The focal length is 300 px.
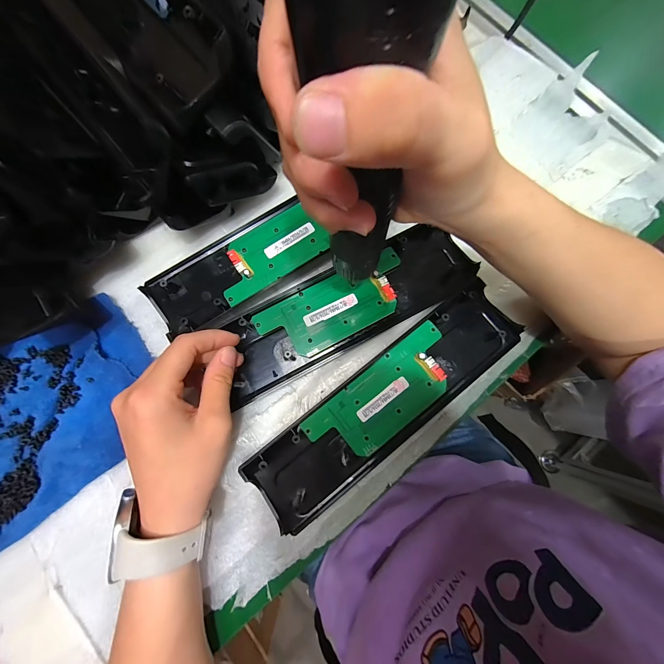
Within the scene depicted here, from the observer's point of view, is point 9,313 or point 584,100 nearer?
point 9,313

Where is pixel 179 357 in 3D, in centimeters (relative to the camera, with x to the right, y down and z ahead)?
(-9.7, 1.7, 18.9)

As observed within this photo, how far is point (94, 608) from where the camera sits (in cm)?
22.6

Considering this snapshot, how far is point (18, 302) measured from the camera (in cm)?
21.5

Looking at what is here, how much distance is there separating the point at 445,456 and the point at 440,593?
15.9cm

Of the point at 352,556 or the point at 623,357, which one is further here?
the point at 352,556

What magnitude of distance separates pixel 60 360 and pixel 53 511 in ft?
0.382

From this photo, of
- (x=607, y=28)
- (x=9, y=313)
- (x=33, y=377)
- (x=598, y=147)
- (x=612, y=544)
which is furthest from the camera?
(x=607, y=28)

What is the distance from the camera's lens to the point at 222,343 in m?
0.219

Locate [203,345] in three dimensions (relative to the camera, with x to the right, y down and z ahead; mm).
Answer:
(-89, 9, 206)

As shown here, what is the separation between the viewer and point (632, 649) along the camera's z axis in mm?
141

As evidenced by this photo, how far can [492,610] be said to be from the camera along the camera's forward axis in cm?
19.2

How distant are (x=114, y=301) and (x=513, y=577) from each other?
367 mm

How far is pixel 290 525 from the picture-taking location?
8.87 inches

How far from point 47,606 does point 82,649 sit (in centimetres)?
4.0

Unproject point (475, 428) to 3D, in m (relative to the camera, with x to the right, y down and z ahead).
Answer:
(0.208, 0.139, 0.430)

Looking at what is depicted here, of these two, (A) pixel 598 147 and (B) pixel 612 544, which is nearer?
(B) pixel 612 544

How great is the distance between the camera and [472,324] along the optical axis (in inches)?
10.31

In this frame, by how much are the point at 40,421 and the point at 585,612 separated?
15.32 inches

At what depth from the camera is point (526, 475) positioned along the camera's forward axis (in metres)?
0.355

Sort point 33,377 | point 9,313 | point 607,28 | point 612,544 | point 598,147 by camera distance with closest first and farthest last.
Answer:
point 612,544, point 9,313, point 33,377, point 598,147, point 607,28

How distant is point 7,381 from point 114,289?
11.1cm

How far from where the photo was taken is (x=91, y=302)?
248 millimetres
